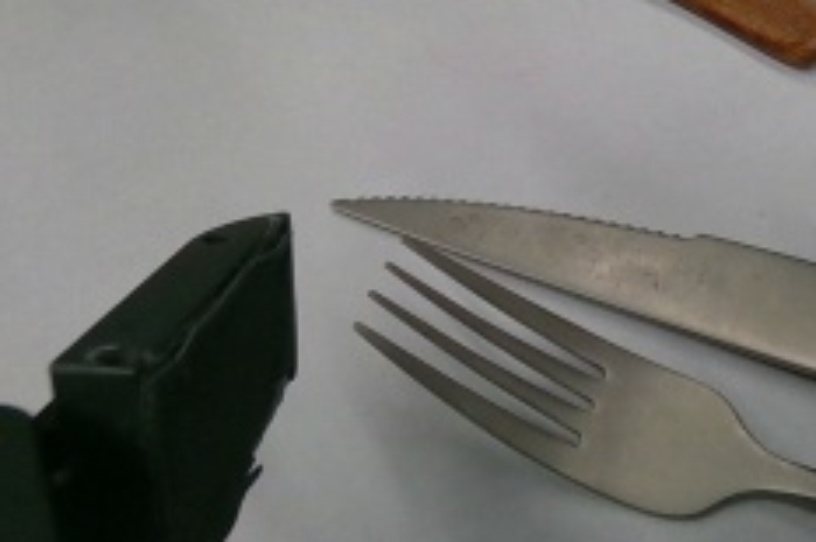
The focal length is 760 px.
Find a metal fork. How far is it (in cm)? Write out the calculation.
Location: (653, 442)
Opposite edges: (648, 512), (709, 390)
Size in the image = sqrt((709 - 648)^2 + (512 - 390)^2) = 136 px
Actual size: about 2.2 cm
Distance from the camera = focal length * actual size / size in the image = 760 * 2.2 / 136 = 12.3 cm
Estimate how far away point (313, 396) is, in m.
0.131
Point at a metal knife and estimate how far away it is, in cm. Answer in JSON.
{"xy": [744, 295], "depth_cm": 13.2}
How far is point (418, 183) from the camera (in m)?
0.155
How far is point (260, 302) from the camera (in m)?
0.077
